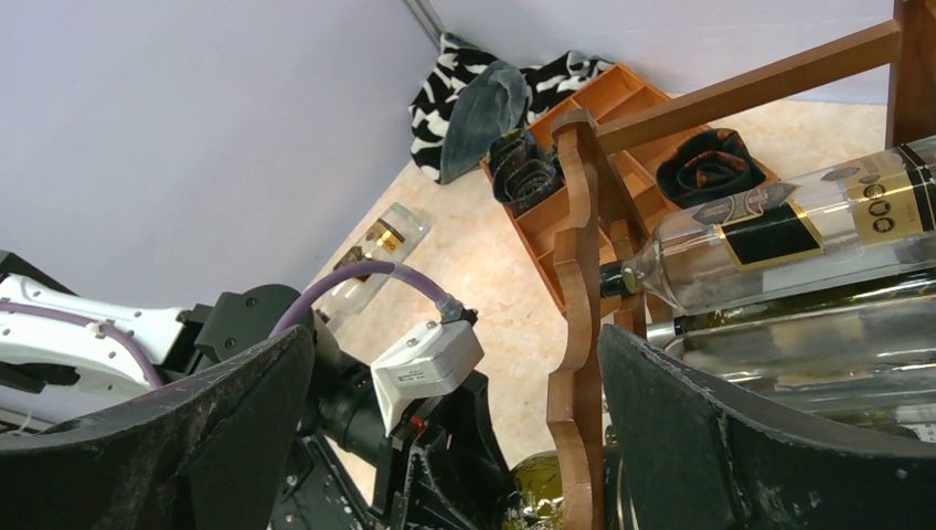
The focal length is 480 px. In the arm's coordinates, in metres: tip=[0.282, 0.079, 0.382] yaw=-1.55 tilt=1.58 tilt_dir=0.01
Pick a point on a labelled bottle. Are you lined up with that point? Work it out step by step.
Labelled bottle: pixel (827, 229)
Going straight down, the gripper lands at: (591, 456)
Gap right in the picture ≈ 0.155 m
Gap up in the picture ≈ 0.124 m
Picture right, in the arm's axes = (cos(yaw), sin(yaw)) = (cos(-1.55), sin(-1.55)) = (0.021, -1.000)
Picture up, in the arm's axes = (-sin(yaw), cos(yaw)) = (1.000, 0.021)
Move = gap right * picture right + gap up * picture up = 0.155 * (0.021, -1.000) + 0.124 * (1.000, 0.021) = (0.127, -0.152) m
Target = tip + move = (0.282, 0.079) + (0.127, -0.152) = (0.409, -0.073) m
Distance to move = sqrt(0.127^2 + (-0.152)^2) = 0.198 m
Lined up (within 0.02 m)? 0.198 >= 0.02, so no
